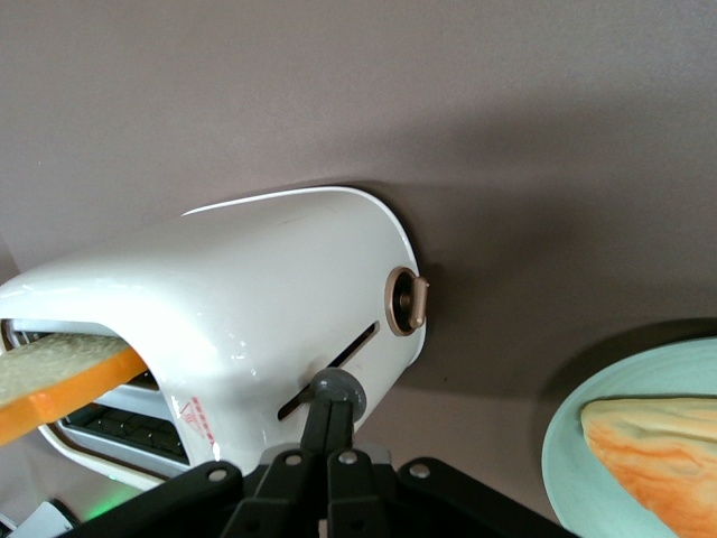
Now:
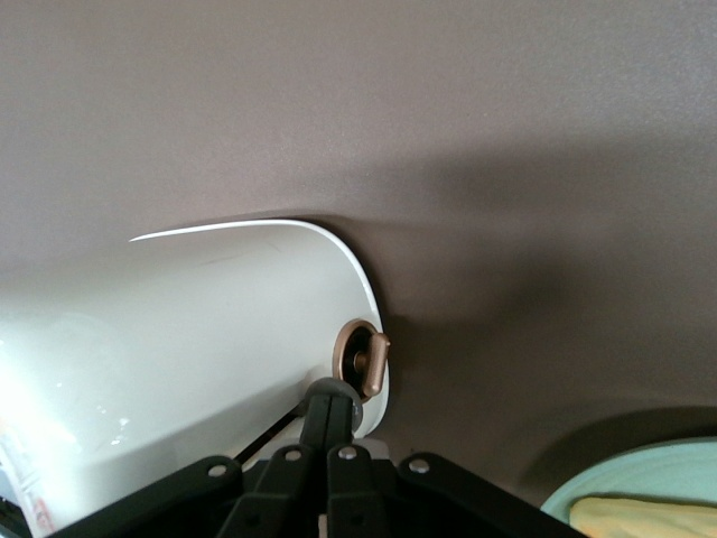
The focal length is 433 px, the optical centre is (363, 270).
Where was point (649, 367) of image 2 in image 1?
[643, 290]
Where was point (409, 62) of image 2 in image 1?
[436, 44]
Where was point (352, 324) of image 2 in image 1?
[396, 271]
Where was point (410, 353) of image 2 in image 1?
[442, 295]
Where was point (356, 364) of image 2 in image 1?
[402, 303]
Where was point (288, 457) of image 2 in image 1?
on the gripper
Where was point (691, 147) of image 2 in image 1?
[675, 107]
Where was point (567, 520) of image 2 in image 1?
[578, 420]
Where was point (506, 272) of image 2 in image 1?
[524, 220]
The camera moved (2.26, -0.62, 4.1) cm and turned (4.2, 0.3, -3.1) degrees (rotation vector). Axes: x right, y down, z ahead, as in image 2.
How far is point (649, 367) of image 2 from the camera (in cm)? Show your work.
Same point in image 1: (643, 290)
Lens distortion: small
Without the rotation = (643, 290) rotated by (-4.2, -0.3, 3.1) degrees = (639, 337)
Parallax in y = 337 - 367 = -30 px
Pixels from centre = 337 - 270 = 67 px
Depth = (focal length · move down - pixels from centre · move ahead) / parallax = (433 · (-0.62) - 67 · 4.1) / (-30) = (-268.46 - 274.7) / (-30) = -543.16 / (-30) = 18.1 cm
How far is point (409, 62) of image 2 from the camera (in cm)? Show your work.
Same point in image 1: (436, 44)
Lens distortion: small
Without the rotation = (436, 44) rotated by (-4.2, -0.3, 3.1) degrees = (442, 87)
Parallax in x = 442 - 409 = 33 px
Pixels from centre = 442 - 363 = 79 px
Depth = (focal length · move right - pixels from centre · move ahead) / parallax = (433 · 2.26 - 79 · 4.1) / 33 = (978.58 - 323.9) / 33 = 654.68 / 33 = 19.8 cm
